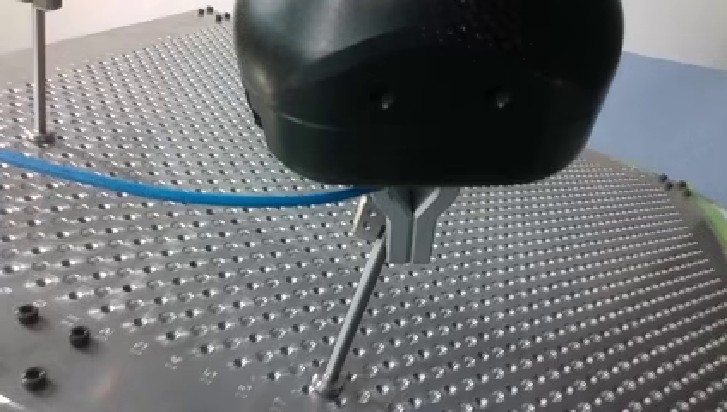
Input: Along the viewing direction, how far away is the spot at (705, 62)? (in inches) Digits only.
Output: 46.3
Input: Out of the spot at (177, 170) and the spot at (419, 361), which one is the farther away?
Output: spot at (177, 170)
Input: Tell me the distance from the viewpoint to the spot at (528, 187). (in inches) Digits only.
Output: 24.5
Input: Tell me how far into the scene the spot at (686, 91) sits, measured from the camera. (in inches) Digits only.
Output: 44.4
